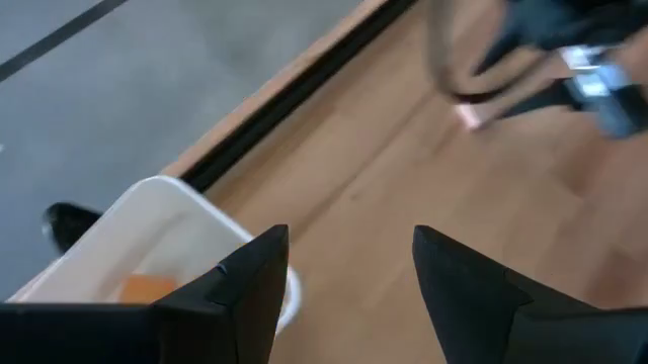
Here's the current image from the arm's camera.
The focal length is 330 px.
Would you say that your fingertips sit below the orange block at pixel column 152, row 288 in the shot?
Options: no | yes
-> no
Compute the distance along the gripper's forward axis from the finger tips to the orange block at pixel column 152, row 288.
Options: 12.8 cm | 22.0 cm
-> 12.8 cm
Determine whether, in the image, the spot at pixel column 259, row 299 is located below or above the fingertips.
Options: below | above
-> below
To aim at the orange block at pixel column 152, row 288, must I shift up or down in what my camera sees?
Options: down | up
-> down
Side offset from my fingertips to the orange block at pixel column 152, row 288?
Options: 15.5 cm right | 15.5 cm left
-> 15.5 cm left
